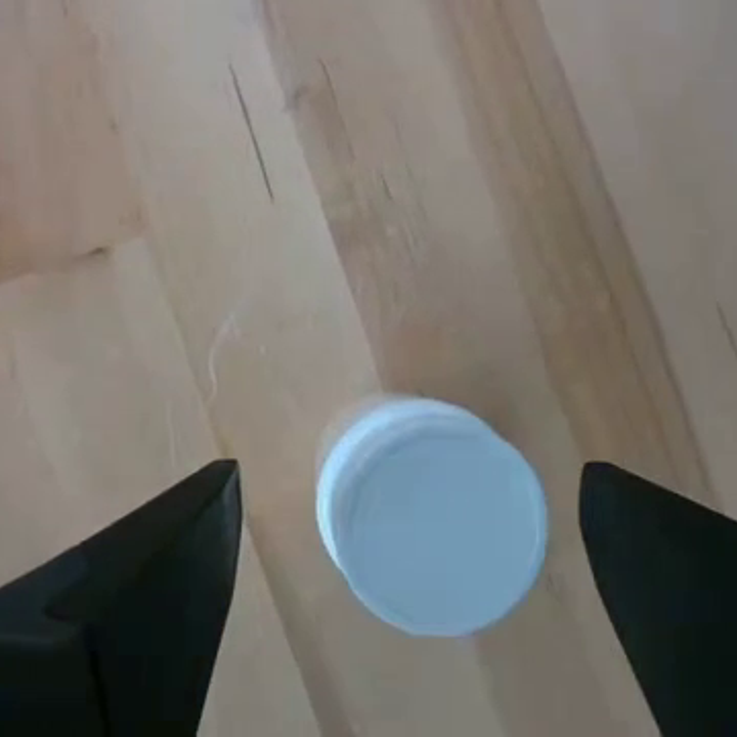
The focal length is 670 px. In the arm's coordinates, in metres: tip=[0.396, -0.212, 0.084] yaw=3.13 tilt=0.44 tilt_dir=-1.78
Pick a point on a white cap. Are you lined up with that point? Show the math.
White cap: at (432, 512)
Spot straight below the gripper: (412, 489)
Offset right in the image ≈ 0.004 m
Offset up in the image ≈ -0.004 m
Image right, in the arm's axes = (cos(yaw), sin(yaw)) = (cos(3.13), sin(3.13)) = (-1.000, 0.012)
Image up, in the arm's axes = (-sin(yaw), cos(yaw)) = (-0.012, -1.000)
Move = offset right × image right + offset up × image up = 0.004 × (-1.000, 0.012) + (-0.004) × (-0.012, -1.000) = (-0.004, 0.004) m
Target = tip + move = (0.396, -0.212) + (-0.004, 0.004) = (0.392, -0.208) m
Distance to move = √((-0.004)² + 0.004²) = 0.006 m
Lined up (within 0.02 m)? 0.006 < 0.02, so yes
